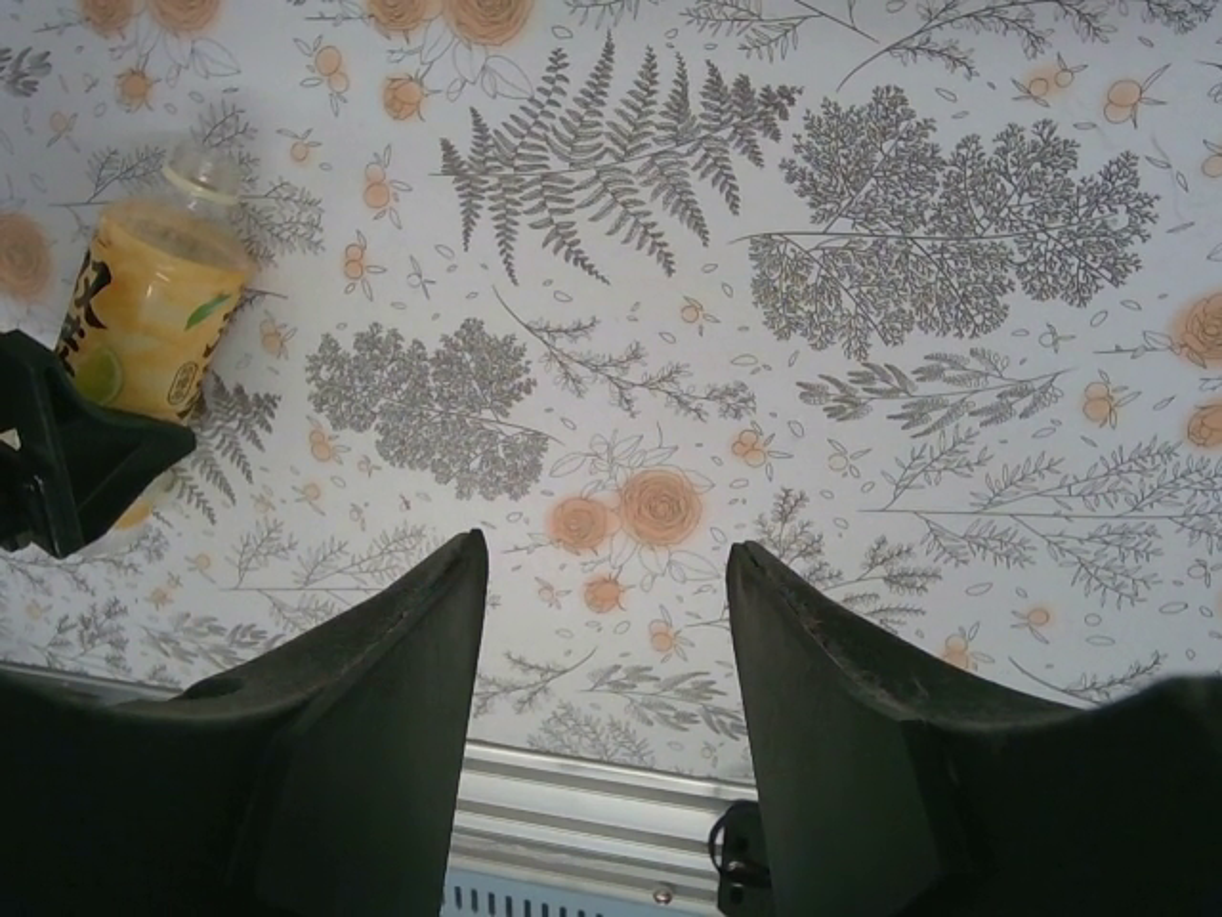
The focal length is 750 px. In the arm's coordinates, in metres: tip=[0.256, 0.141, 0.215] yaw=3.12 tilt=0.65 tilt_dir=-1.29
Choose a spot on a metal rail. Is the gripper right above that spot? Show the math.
Metal rail: pixel (573, 803)
Going straight down, the gripper lands at: (711, 388)
Offset right in the picture ≈ -0.069 m
Offset up in the picture ≈ -0.238 m
Picture right, in the arm's axes = (cos(yaw), sin(yaw)) = (cos(3.12), sin(3.12)) = (-1.000, 0.022)
Picture up, in the arm's axes = (-sin(yaw), cos(yaw)) = (-0.022, -1.000)
Move = offset right · picture right + offset up · picture up = -0.069 · (-1.000, 0.022) + (-0.238) · (-0.022, -1.000) = (0.074, 0.236) m
Target = tip + move = (0.256, 0.141) + (0.074, 0.236) = (0.330, 0.377) m
Distance to move = √(0.074² + 0.236²) = 0.247 m
Lined up (within 0.02 m)? 0.247 ≥ 0.02, so no
